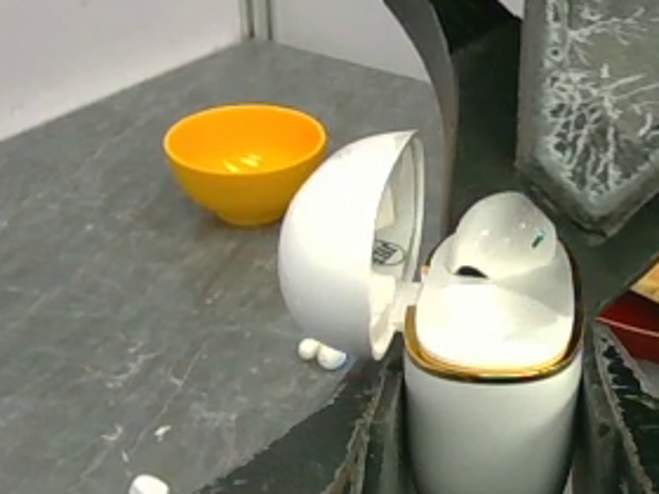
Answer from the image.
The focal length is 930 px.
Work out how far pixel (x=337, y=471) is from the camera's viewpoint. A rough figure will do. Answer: 9 cm
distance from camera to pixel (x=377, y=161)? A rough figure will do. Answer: 12 cm
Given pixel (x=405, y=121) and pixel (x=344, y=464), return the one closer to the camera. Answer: pixel (x=344, y=464)
